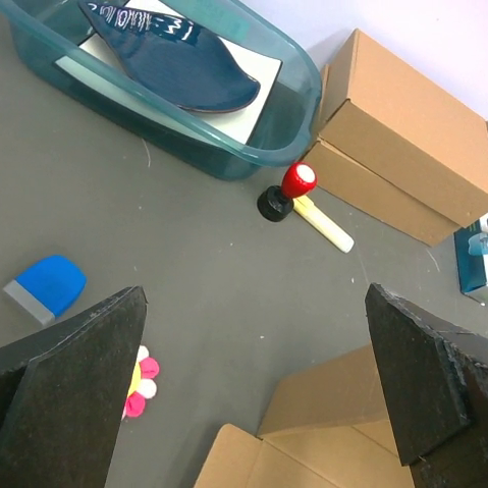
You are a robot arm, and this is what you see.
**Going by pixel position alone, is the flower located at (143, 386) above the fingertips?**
no

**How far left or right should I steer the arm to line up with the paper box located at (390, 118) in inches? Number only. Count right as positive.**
6.5

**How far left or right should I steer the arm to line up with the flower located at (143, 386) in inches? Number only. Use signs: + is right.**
-3.5

